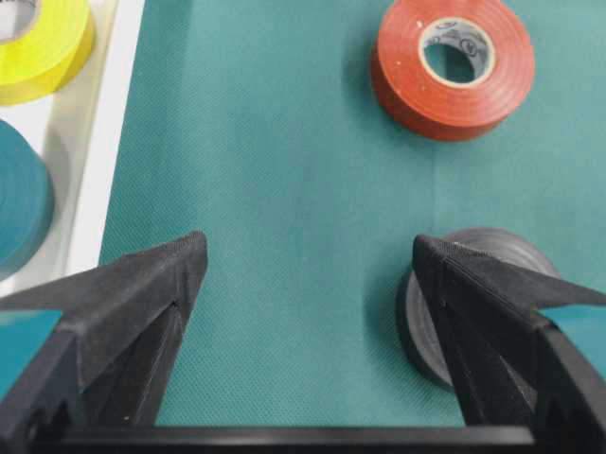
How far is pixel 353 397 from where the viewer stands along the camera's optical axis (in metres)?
0.247

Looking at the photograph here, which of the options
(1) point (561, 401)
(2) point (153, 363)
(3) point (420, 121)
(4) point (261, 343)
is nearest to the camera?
(1) point (561, 401)

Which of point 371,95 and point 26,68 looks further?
point 371,95

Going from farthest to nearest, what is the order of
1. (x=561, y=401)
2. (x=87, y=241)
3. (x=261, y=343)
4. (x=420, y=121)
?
1. (x=420, y=121)
2. (x=261, y=343)
3. (x=87, y=241)
4. (x=561, y=401)

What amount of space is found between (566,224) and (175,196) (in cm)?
17.9

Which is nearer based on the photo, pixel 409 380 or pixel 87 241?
pixel 87 241

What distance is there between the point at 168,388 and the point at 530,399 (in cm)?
15.5

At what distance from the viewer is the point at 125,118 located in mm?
269

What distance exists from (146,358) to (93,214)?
0.319 ft

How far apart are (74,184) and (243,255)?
0.079 m

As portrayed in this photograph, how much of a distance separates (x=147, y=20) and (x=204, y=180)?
8.4 cm

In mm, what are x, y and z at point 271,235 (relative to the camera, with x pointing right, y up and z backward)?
(-10, -5, -262)

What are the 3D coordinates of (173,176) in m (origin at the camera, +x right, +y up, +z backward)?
(-0.052, 0.020, -0.264)

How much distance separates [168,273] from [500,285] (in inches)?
2.75

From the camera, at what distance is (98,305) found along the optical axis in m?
0.105

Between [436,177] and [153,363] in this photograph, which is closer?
[153,363]

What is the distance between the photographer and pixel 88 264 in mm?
211

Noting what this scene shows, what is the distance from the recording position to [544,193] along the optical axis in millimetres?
282

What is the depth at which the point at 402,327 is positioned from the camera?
248mm

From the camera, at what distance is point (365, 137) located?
28.0cm

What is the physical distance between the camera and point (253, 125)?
10.85 inches

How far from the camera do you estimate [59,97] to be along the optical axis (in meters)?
0.268

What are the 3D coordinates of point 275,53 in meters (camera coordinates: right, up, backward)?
(-0.009, 0.081, -0.287)
